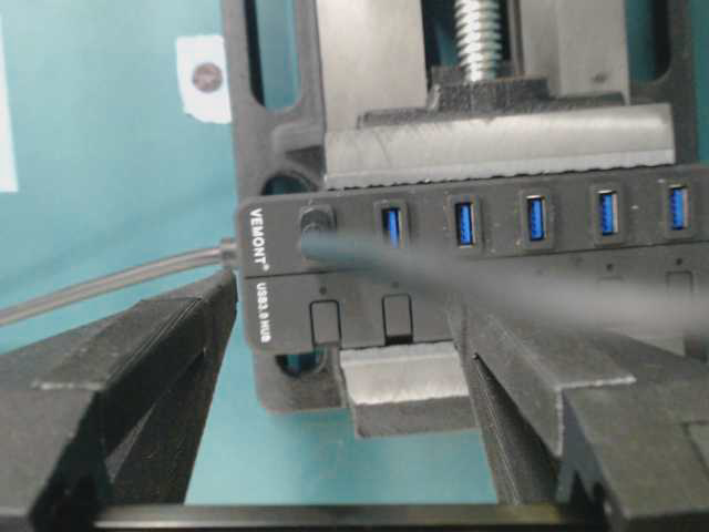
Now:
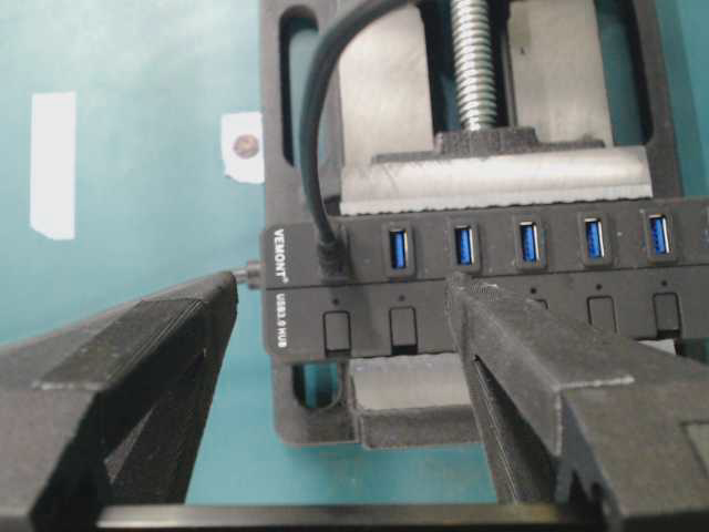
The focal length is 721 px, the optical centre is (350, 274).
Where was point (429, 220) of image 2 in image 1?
[426, 194]
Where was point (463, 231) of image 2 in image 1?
[464, 206]
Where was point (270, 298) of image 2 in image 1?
[250, 288]
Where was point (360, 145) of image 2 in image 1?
[343, 91]
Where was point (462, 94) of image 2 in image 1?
[463, 32]
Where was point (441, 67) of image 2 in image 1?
out of view
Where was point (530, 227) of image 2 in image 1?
[538, 201]
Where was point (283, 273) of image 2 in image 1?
[262, 259]
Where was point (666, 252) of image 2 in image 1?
[684, 227]
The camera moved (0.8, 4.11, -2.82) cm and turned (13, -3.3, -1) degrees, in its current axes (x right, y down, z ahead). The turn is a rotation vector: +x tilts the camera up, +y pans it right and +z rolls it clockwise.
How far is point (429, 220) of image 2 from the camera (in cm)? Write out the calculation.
Same point in image 1: (426, 194)
Lens distortion: small
With the camera's turn undone = (426, 194) rotated by (-13, 3.3, 1) degrees = (469, 360)
Shift in y = 360 - 220 = 140 px
Pixels from centre = 360 - 274 = 86 px
Depth = (focal length * move down - pixels from centre * move ahead) / shift = (721 * 4.11 - 86 * (-2.82)) / 140 = (2963.31 - (-242.52)) / 140 = 3205.83 / 140 = 22.9 cm
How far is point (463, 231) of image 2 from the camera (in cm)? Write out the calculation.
Same point in image 1: (464, 206)
Lens distortion: small
With the camera's turn undone = (464, 206) rotated by (-13, 3.3, 1) degrees = (508, 373)
Shift in y = 373 - 231 = 142 px
Pixels from centre = 373 - 274 = 99 px
Depth = (focal length * move down - pixels from centre * move ahead) / shift = (721 * 4.11 - 99 * (-2.82)) / 142 = (2963.31 - (-279.18)) / 142 = 3242.49 / 142 = 22.8 cm
